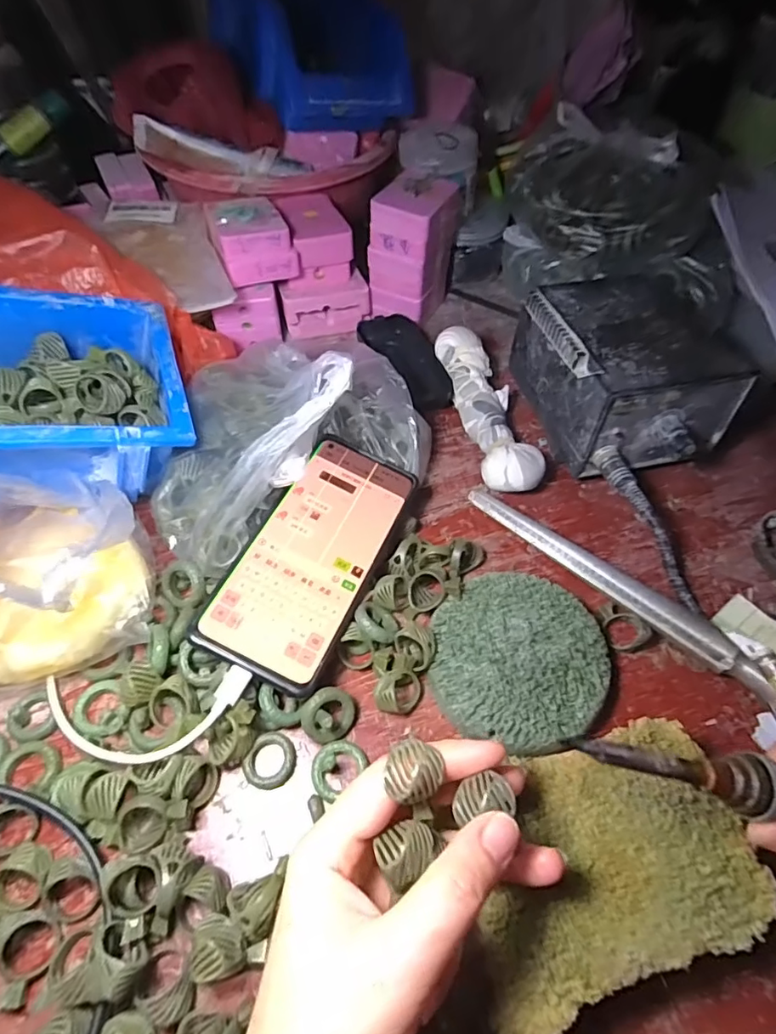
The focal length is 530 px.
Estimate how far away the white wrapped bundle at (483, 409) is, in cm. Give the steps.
Edge pixels: (459, 326), (522, 492)
Actual size: about 14.1 cm
Apparent size = sqrt((522 - 459)^2 + (492 - 326)^2) = 178 px
Depth = focal length * actual size / apparent size = 530 * 14.1 / 178 = 42.0 cm
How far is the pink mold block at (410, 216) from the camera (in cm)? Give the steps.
Edge pixels: (370, 215), (460, 215)
Actual size: about 7.7 cm
Apparent size = 460 - 370 = 90 px
Depth = focal length * actual size / apparent size = 530 * 7.7 / 90 = 45.3 cm
